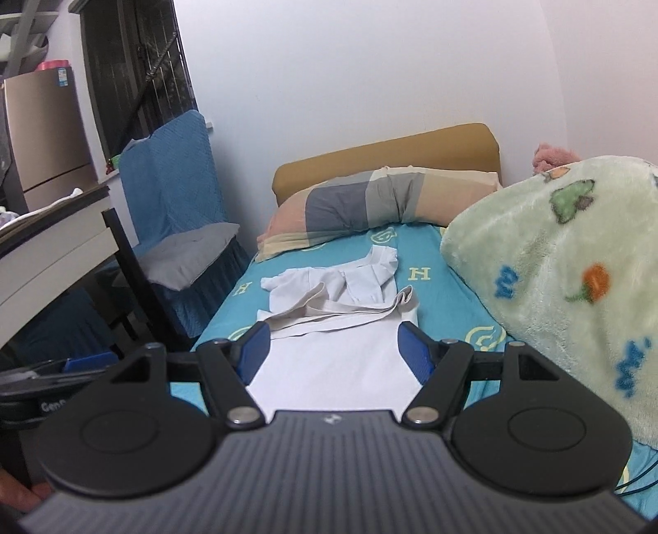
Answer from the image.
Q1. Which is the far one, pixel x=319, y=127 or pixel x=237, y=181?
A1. Pixel x=237, y=181.

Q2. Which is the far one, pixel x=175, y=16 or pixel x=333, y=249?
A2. Pixel x=175, y=16.

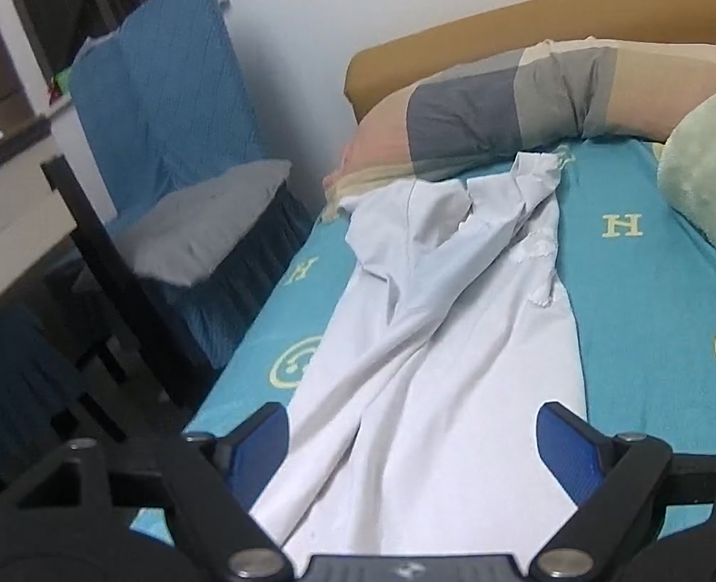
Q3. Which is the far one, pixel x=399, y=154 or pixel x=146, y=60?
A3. Pixel x=146, y=60.

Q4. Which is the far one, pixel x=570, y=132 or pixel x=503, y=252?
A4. Pixel x=570, y=132.

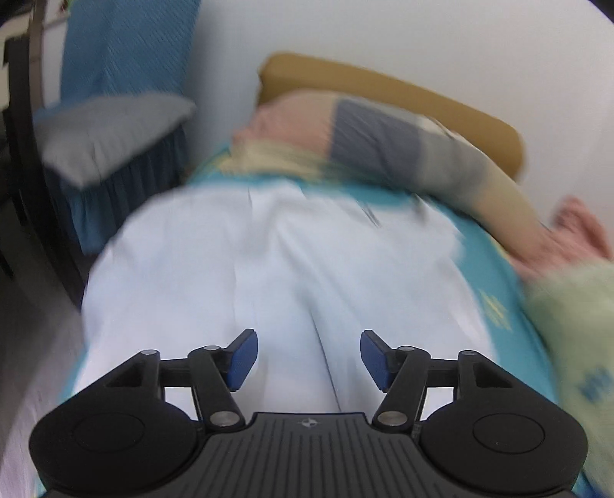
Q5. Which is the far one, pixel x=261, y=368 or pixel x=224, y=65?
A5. Pixel x=224, y=65.

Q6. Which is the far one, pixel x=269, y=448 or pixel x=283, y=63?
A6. Pixel x=283, y=63.

